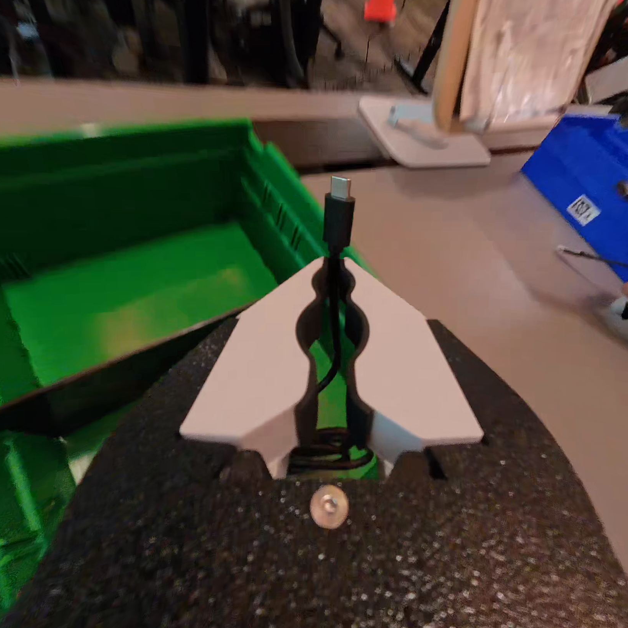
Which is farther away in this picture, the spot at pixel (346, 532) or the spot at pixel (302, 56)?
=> the spot at pixel (302, 56)
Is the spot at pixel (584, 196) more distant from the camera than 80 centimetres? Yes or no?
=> no
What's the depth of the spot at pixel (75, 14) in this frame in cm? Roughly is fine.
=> 151 centimetres
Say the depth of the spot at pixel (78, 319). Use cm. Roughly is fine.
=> 24 centimetres
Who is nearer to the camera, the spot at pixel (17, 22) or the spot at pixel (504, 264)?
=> the spot at pixel (504, 264)
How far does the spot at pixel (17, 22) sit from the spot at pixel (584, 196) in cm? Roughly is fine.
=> 173 centimetres
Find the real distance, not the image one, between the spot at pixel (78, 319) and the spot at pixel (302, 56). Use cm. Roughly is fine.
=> 215 centimetres
